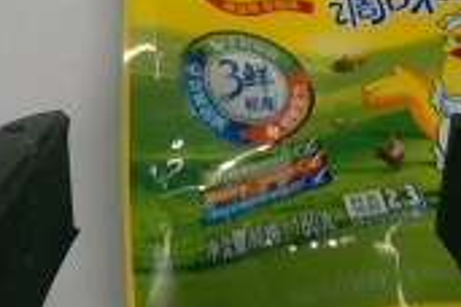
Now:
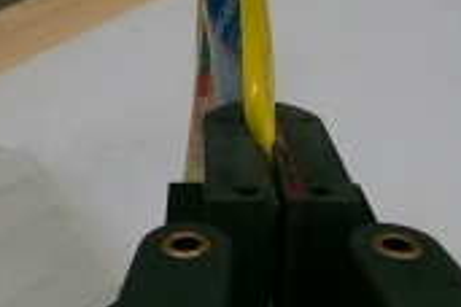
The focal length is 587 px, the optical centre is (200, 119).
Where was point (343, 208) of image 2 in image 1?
on the gripper
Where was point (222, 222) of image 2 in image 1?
on the gripper
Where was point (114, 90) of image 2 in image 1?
out of view
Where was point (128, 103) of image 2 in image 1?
out of view
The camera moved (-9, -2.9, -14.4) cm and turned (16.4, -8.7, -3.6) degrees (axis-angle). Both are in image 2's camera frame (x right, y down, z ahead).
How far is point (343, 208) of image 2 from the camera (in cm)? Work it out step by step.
Match in image 1: it moves with the camera, so can't triangulate
Estimated depth ≈ 8.0 cm
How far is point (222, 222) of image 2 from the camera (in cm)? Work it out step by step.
Match in image 1: it moves with the camera, so can't triangulate
Estimated depth ≈ 8.0 cm
